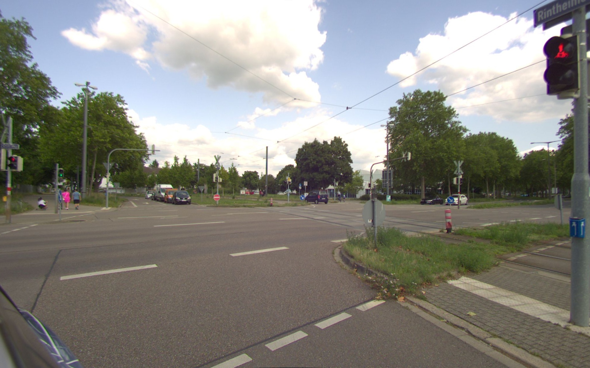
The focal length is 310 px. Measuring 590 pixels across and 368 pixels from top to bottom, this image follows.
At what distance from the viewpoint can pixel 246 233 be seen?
33.9 feet

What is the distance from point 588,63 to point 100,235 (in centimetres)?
1174

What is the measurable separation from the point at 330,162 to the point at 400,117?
16.2m

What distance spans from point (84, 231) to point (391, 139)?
52.5 metres

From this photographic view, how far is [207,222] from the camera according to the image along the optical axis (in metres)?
14.2

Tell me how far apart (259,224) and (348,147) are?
55021mm

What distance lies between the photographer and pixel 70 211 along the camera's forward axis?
23.2 metres

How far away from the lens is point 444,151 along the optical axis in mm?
50166

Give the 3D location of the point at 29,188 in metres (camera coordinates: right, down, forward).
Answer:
(-40.10, 0.76, 47.15)

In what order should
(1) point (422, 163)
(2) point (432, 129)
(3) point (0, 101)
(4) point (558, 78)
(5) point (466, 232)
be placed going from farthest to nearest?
(2) point (432, 129) → (1) point (422, 163) → (3) point (0, 101) → (5) point (466, 232) → (4) point (558, 78)

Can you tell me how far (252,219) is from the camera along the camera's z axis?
609 inches

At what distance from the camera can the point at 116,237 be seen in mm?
9370

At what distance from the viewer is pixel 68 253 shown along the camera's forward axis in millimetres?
7020

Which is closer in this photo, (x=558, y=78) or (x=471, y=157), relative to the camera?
(x=558, y=78)

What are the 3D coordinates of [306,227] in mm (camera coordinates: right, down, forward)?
(633, 1723, 12273)

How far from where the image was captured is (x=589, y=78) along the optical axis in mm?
3010

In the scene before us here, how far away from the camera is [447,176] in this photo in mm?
60613

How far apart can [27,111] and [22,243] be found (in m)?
21.1

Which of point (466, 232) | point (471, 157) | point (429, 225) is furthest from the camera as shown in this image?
point (471, 157)

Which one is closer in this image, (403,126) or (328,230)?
(328,230)

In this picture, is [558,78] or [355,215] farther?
[355,215]

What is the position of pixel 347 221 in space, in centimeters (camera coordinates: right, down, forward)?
(279, 186, 1508)

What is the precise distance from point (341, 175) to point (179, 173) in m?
34.8
